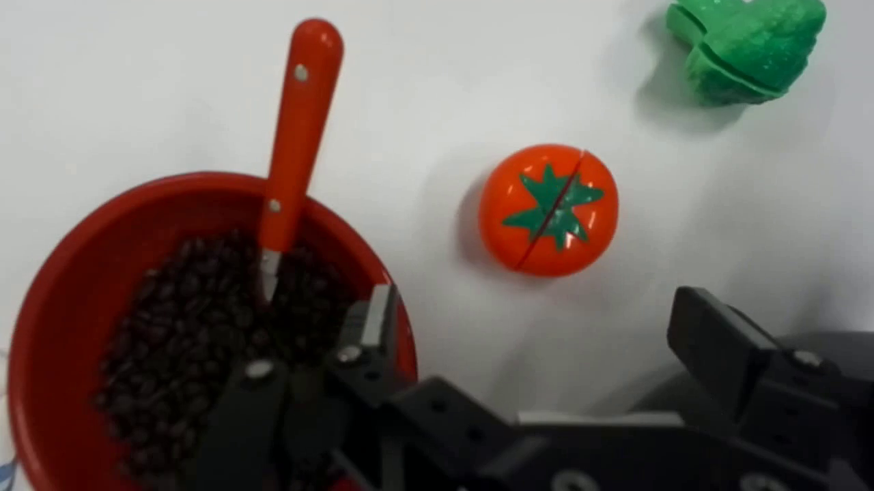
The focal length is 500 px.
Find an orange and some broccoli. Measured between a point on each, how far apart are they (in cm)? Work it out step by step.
Orange: at (547, 239), depth ≈ 19.7 cm
Broccoli: at (758, 54), depth ≈ 19.5 cm
Difference in the image plane ≈ 10.9 cm
Depth difference = 19.7 - 19.5 = 0.2 cm
Distance = √(difference in the image plane² + depth difference²) = √(10.9² + 0.2²) = 10.9 cm
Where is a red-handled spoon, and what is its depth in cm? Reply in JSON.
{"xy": [297, 136], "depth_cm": 17.3}
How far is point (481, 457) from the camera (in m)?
0.080
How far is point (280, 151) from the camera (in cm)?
17.8
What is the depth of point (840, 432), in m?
0.111
